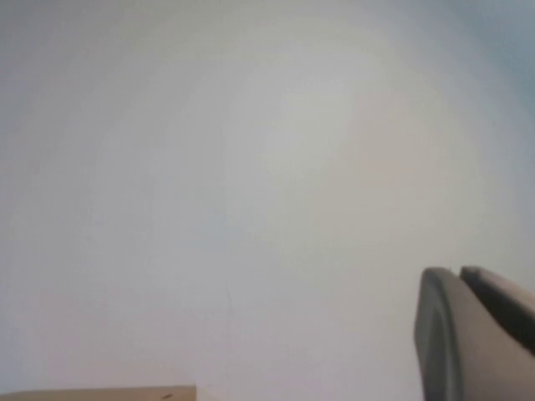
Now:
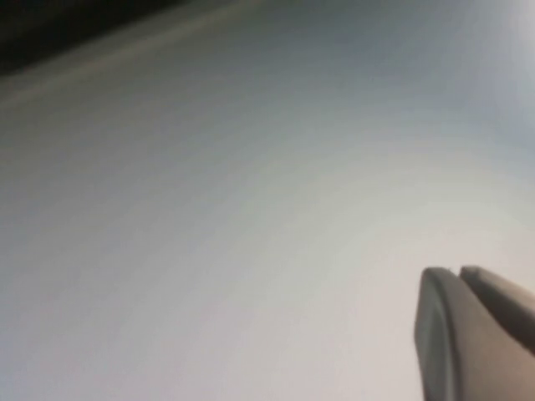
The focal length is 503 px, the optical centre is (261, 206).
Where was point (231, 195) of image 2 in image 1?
out of view
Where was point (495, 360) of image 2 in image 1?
on the gripper
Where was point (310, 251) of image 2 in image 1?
out of view
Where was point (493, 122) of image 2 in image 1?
out of view
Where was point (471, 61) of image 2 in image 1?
out of view
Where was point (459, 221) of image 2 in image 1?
out of view
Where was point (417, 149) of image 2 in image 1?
out of view
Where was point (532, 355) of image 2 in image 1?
on the gripper
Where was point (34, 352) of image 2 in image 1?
out of view
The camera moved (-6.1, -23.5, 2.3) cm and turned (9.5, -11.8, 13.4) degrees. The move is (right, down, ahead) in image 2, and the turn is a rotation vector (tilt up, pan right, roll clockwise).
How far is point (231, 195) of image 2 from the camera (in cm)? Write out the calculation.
Match in image 1: out of view, so can't triangulate
Estimated depth ≈ 78.5 cm
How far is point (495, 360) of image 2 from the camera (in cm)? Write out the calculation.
Match in image 1: it moves with the camera, so can't triangulate
Estimated depth ≈ 7.3 cm
